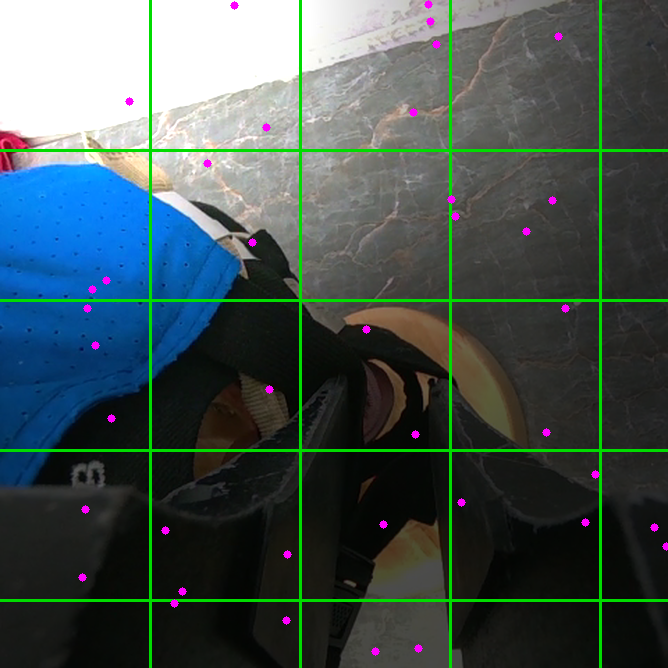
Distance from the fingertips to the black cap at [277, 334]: 4 centimeters.
